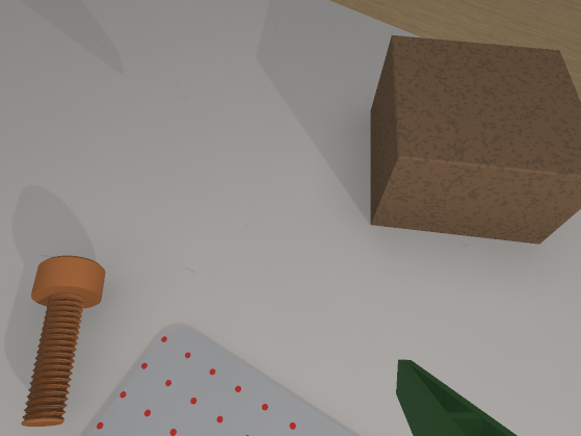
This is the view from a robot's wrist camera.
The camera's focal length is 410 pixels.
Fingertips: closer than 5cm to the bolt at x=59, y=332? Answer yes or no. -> no
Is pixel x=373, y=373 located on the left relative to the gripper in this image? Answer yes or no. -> no
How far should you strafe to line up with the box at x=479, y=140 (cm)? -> Estimate: 11.9cm to the right.
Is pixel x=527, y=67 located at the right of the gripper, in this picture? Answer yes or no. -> yes
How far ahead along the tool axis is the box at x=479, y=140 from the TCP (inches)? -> About 4.1in along the axis.
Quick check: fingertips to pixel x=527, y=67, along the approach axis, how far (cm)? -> Roughly 14.0cm.
